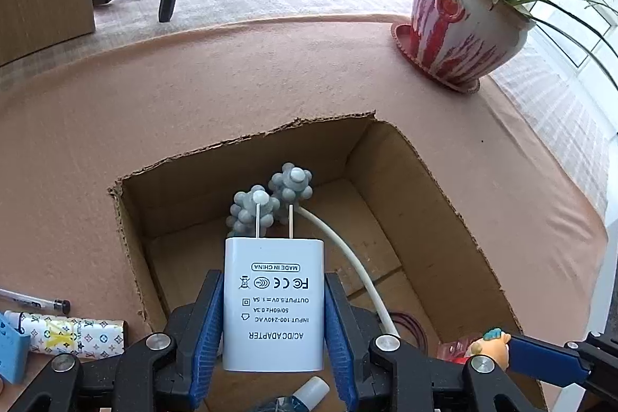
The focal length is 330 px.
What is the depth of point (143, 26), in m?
0.303
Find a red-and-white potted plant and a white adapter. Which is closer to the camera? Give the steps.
Red-and-white potted plant: pixel (472, 20), depth ~ 26.9 cm
White adapter: pixel (272, 278), depth ~ 10.6 cm
Compare the depths: 10.6 < 26.9
Closer to the camera: white adapter
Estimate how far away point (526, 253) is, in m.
0.259
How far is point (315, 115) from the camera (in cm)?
27.8
